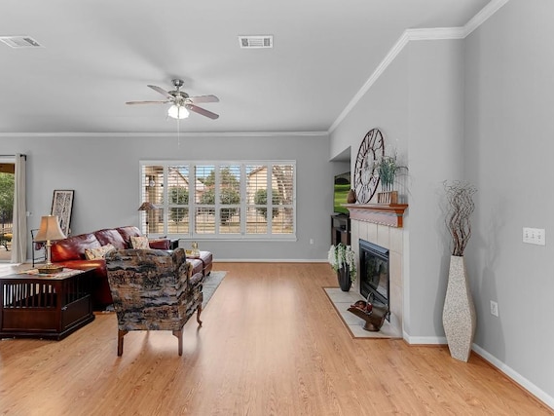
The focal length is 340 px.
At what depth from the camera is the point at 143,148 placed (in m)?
7.73

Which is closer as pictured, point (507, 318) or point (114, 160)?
point (507, 318)

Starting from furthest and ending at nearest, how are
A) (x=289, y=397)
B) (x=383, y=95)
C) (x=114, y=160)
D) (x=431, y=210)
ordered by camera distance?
(x=114, y=160), (x=383, y=95), (x=431, y=210), (x=289, y=397)

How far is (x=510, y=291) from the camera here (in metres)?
2.70

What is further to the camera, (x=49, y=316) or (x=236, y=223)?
(x=236, y=223)

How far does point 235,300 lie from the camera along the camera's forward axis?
4.75 meters

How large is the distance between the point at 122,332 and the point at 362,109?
13.4 ft

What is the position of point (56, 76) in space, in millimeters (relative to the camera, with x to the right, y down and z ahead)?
(-2833, -1692, 4282)

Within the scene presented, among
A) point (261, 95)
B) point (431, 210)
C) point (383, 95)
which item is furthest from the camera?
point (261, 95)

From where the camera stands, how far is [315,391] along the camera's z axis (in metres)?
2.50

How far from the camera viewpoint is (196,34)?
3.27m

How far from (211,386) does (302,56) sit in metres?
3.36

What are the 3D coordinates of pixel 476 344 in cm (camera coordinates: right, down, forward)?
(180, 123, 316)

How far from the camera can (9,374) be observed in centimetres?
266

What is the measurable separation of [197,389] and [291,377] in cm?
73

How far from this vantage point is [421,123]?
330 cm

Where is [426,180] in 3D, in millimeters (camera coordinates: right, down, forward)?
(1419, -259, 3297)

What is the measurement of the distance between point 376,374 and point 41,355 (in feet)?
9.66

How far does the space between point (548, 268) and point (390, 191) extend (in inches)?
60.1

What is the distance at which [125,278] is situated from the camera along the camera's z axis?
113 inches

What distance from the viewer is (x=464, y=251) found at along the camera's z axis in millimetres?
3241

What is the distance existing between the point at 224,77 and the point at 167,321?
303cm

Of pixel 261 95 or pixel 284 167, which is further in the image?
pixel 284 167
